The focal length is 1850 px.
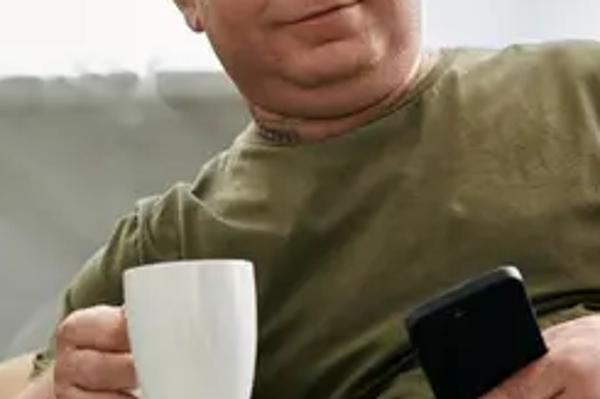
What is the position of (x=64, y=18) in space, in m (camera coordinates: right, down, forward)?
(-0.24, -0.19, 1.89)

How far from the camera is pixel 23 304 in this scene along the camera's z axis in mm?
1925

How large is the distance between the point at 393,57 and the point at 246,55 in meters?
0.12

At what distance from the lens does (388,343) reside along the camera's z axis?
55.3 inches

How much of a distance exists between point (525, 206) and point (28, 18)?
2.27ft

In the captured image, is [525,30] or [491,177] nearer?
[491,177]

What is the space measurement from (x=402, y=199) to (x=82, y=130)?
56cm

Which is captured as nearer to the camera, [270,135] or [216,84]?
[270,135]

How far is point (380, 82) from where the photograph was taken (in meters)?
1.45

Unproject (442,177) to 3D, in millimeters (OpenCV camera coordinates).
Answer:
(109, -17, 1423)

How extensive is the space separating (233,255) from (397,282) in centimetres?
13

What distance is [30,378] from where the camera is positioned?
1471 millimetres

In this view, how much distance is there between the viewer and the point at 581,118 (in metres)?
1.44

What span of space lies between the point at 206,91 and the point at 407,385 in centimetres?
54

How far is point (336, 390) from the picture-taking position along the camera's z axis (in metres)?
1.42

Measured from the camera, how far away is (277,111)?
1481mm

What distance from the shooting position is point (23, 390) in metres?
1.43

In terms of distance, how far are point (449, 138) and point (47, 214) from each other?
1.99ft

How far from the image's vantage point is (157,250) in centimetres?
148

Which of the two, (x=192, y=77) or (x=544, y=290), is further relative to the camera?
(x=192, y=77)

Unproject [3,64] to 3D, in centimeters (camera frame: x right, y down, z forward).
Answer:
(-31, -14, 191)
